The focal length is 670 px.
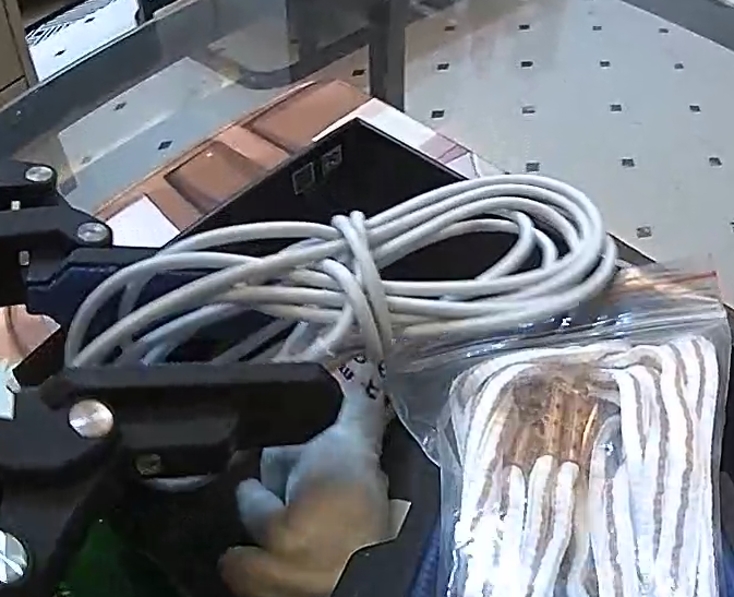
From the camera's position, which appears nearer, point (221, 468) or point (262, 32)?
point (221, 468)

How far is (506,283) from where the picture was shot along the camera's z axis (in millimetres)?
133

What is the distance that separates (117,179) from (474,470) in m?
0.253

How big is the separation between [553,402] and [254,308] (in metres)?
0.059

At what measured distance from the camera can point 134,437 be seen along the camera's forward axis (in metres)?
0.104

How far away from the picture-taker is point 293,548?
149 millimetres

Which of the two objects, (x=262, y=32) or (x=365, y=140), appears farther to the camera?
(x=262, y=32)

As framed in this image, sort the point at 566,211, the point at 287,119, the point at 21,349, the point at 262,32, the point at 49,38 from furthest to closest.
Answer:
the point at 49,38 → the point at 262,32 → the point at 287,119 → the point at 21,349 → the point at 566,211

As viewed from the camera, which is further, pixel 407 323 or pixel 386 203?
pixel 386 203

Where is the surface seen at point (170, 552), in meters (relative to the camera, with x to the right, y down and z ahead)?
(-0.055, 0.064, 0.163)

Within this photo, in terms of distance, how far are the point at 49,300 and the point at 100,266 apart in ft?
0.043

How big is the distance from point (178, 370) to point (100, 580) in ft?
0.280

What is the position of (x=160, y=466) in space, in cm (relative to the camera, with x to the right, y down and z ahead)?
(-3.6, 2.7, 10.6)

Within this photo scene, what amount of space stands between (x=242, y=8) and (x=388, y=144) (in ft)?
0.982

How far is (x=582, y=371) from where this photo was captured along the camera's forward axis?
0.400 feet

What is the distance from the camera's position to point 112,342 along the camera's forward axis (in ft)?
0.392

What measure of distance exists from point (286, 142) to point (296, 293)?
193mm

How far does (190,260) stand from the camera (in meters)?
0.129

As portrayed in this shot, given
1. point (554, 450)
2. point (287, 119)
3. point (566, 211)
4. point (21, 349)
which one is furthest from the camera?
point (287, 119)

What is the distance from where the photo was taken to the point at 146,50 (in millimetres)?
391

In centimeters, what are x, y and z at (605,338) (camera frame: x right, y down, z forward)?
(4.7, 0.8, 12.8)

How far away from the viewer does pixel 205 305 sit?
0.406 feet

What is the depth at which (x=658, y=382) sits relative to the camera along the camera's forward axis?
0.114m
